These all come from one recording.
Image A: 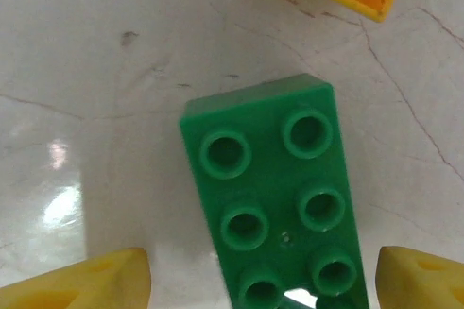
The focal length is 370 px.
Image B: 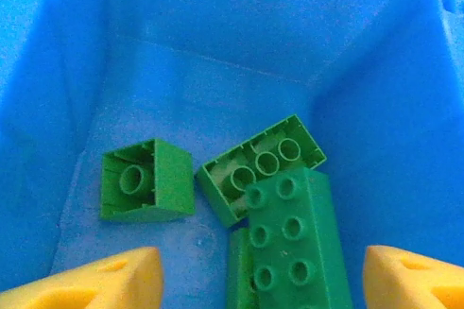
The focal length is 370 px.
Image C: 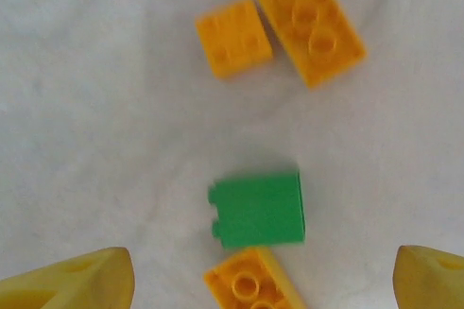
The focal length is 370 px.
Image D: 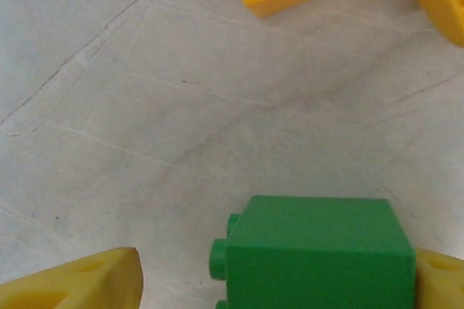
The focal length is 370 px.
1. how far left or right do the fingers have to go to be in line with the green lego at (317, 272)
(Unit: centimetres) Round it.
1 cm to the right
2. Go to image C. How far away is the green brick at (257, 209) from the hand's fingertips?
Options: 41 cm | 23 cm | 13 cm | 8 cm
8 cm
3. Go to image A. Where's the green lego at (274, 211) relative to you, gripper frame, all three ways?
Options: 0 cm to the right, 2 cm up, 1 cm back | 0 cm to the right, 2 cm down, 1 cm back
0 cm to the right, 2 cm up, 1 cm back
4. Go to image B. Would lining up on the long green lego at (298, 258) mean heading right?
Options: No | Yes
Yes
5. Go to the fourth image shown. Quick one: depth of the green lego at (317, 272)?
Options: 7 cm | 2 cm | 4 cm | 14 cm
7 cm
